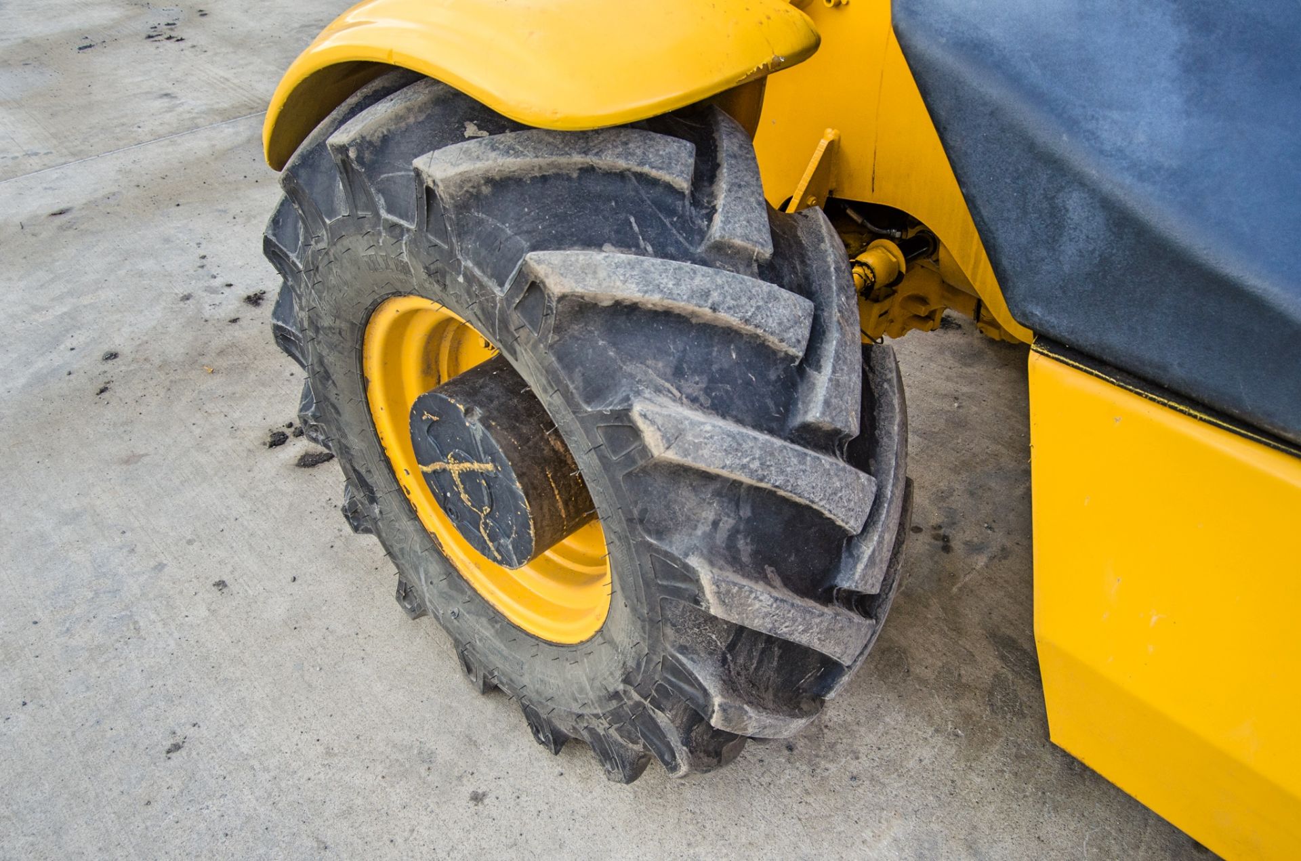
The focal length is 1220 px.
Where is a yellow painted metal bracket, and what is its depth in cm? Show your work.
Pixel: (816, 175)
Edges: (797, 211), (835, 130)
Size in the image = √((835 - 797)² + (211 - 130)²) = 89 px
Real size ≈ 15.4 cm
Depth = focal length × real size / size in the image = 1220 × 15.4 / 89 = 211.1 cm
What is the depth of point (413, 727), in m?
2.384
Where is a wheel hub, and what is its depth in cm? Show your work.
Pixel: (497, 465)
Edges: (448, 381), (547, 548)
Size in the image = √((547 - 448)² + (548 - 381)²) = 194 px
Real size ≈ 31.7 cm
Depth = focal length × real size / size in the image = 1220 × 31.7 / 194 = 199.4 cm
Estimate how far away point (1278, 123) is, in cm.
136.7
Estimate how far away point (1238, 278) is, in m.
1.358
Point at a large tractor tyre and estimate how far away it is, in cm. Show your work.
Pixel: (599, 415)
Edges: (354, 97), (817, 706)
Size in the image = √((817 - 354)² + (706 - 97)²) = 765 px
Real size ≈ 111.0 cm
Depth = focal length × real size / size in the image = 1220 × 111.0 / 765 = 177.0 cm
